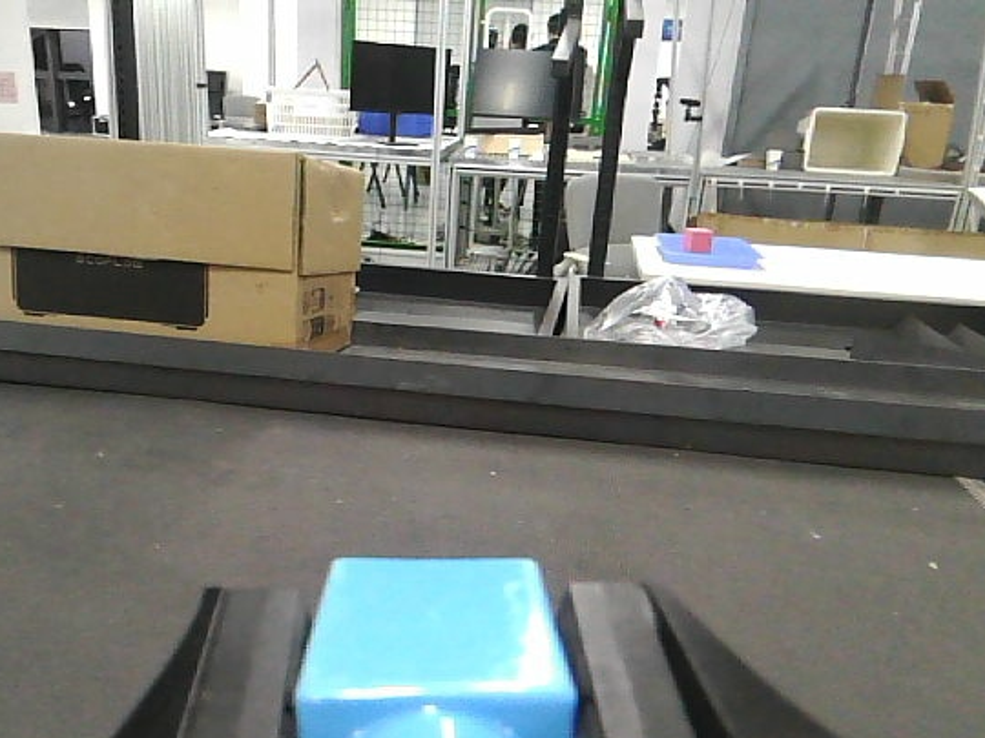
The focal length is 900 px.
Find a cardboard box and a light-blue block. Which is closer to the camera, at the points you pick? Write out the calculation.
Cardboard box: at (115, 235), depth: about 102.9 cm
Light-blue block: at (436, 691), depth: about 9.0 cm
Compare the depths: 9.0 < 102.9
Closer to the camera: light-blue block
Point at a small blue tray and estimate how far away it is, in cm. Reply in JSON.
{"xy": [736, 254], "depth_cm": 216.3}
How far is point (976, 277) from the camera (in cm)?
204.9
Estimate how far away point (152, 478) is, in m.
0.870
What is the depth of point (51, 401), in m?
1.043
